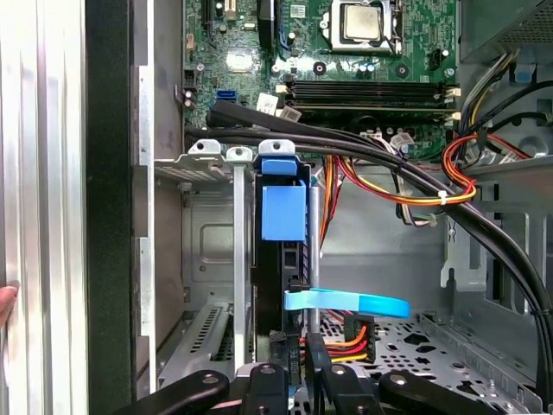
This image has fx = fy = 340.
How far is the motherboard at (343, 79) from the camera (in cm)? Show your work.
True size ≈ 24.2 cm
Endpoints: (183, 79), (455, 79)
Apparent size = 455 − 183 = 272 px
Distance from the camera = focal length × true size ÷ apparent size = 340 × 24.2 ÷ 272 = 30.2 cm
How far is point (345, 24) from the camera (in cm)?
29.5
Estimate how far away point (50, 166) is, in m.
0.313
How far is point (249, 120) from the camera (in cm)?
23.5
